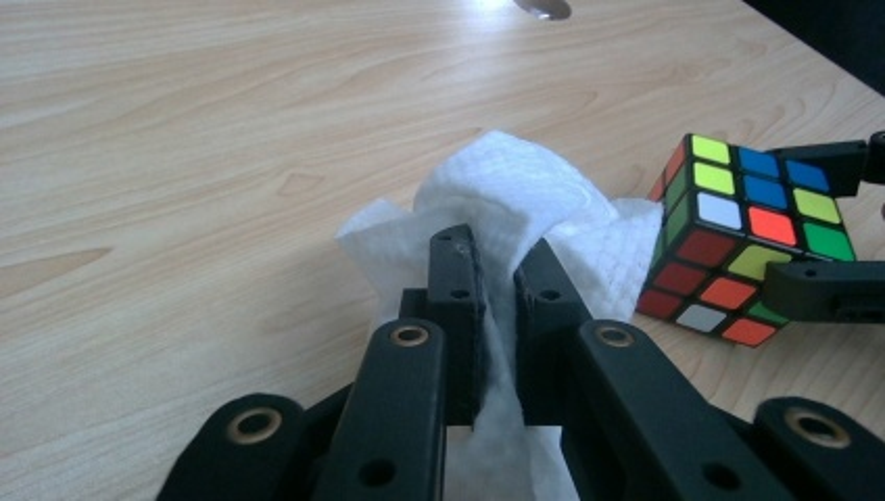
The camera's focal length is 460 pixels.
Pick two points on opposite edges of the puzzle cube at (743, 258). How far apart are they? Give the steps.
Physical span ≈ 7.5 cm
Endpoints: (722, 336), (771, 155)
Apparent span = √((771 − 722)² + (336 − 155)²) = 188 px
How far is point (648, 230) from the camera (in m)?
0.12
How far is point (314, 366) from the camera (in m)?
0.15
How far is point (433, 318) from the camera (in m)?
0.08
